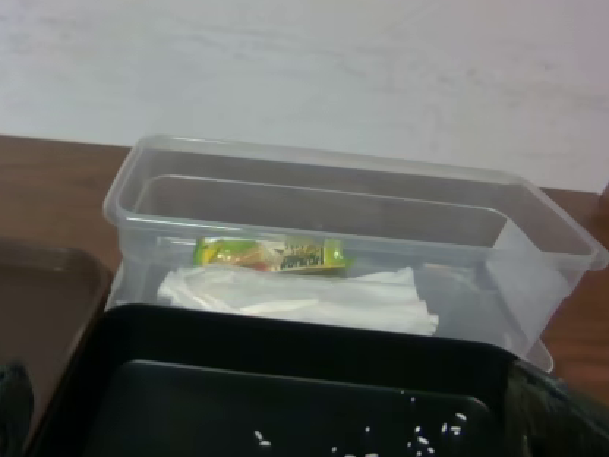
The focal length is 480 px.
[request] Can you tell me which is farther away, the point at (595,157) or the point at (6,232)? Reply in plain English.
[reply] Of the point at (595,157) and the point at (6,232), the one farther from the camera is the point at (595,157).
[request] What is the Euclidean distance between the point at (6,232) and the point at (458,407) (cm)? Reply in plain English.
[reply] The point at (6,232) and the point at (458,407) sit about 38.5 cm from each other.
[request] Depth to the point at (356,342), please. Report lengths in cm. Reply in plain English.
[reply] The z-distance from the camera to the point at (356,342) is 30.7 cm.
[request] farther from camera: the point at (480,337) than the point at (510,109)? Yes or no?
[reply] No
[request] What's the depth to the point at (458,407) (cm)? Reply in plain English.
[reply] Seen from the camera, the point at (458,407) lies at a depth of 31.8 cm.
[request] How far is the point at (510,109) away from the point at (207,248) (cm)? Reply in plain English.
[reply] Measured point to point, the point at (510,109) and the point at (207,248) are 46.5 cm apart.
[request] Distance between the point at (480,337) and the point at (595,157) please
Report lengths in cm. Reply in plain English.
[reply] The distance separating the point at (480,337) and the point at (595,157) is roughly 44.1 cm.
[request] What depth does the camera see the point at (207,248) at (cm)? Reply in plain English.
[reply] From where the picture was taken, the point at (207,248) is about 34.6 cm away.
